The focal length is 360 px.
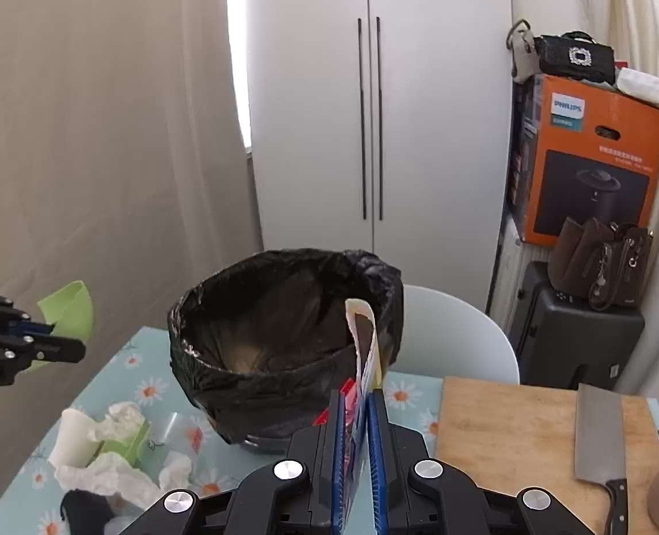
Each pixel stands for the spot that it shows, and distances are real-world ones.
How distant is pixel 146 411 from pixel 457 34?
133.1 cm

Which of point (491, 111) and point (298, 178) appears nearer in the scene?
point (491, 111)

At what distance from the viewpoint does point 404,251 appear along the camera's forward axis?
1.405 meters

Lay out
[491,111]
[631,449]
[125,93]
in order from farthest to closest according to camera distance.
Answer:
[491,111] → [125,93] → [631,449]

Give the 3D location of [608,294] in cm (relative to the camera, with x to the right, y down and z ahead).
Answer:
(73.5, 4.6, 72.4)

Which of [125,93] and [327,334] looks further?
[125,93]

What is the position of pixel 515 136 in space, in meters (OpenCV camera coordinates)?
(0.643, -0.485, 1.076)

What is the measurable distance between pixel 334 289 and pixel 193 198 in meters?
0.811

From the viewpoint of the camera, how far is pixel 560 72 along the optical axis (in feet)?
2.321

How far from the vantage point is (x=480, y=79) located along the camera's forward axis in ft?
3.317

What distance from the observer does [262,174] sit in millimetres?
1431

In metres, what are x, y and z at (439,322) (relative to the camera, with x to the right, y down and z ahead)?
(0.180, 0.089, 0.559)

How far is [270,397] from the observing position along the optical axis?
281mm

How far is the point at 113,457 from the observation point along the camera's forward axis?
33.7cm

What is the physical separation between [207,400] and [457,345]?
1.301ft

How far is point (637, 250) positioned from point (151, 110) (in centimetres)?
137.7

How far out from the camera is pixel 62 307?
0.799ft

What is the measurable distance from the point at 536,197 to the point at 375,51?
0.726 m

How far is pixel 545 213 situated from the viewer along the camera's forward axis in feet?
2.974

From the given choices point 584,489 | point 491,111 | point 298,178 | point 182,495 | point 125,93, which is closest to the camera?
point 182,495

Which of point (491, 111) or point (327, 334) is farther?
point (491, 111)

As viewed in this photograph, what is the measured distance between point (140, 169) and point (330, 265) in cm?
70.7

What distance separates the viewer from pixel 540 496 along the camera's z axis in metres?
0.054
